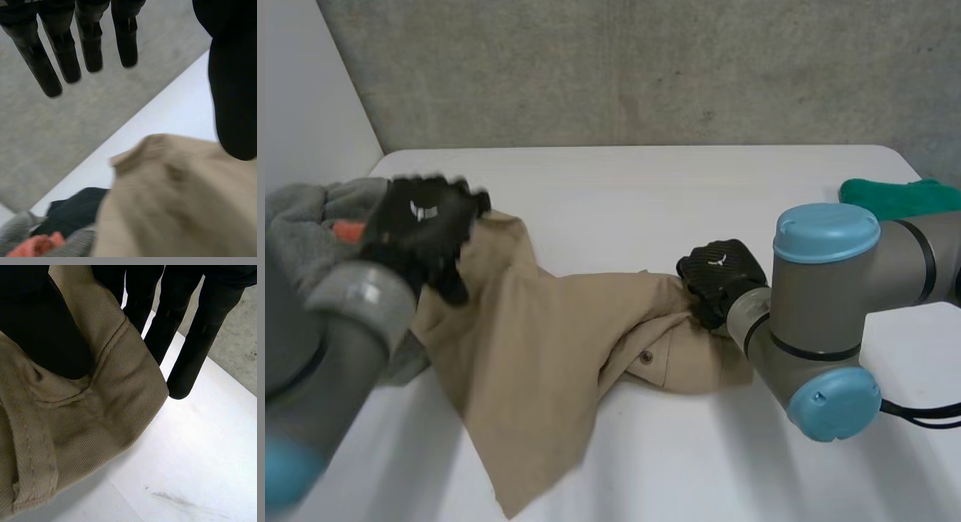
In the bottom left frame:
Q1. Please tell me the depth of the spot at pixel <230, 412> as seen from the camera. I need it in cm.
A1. 38.7 cm

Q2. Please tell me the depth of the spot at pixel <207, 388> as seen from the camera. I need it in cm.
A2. 40.9 cm

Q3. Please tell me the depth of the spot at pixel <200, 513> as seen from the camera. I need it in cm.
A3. 17.9 cm

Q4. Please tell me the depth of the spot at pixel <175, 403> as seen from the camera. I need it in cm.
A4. 28.4 cm

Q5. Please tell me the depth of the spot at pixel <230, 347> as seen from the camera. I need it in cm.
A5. 58.6 cm

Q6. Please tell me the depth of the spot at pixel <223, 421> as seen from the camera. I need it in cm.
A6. 34.1 cm

